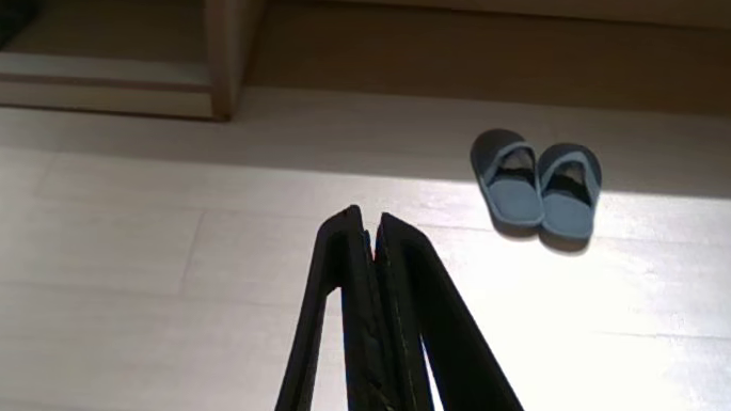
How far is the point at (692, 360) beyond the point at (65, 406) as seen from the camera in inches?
5.6 inches
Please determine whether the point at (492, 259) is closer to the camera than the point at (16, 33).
yep
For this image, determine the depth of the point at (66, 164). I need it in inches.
46.2 inches
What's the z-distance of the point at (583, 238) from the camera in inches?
44.3 inches
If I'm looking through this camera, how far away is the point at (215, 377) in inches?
34.2 inches
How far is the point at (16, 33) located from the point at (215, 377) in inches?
35.2 inches
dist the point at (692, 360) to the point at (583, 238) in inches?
9.9 inches
